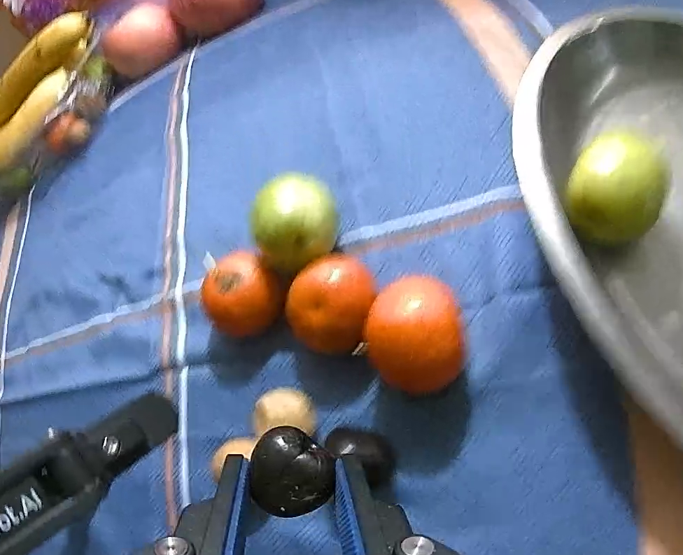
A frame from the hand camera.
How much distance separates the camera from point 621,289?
~0.139 m.

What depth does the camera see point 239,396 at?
~0.177 m.

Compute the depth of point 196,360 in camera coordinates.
~0.192 m.

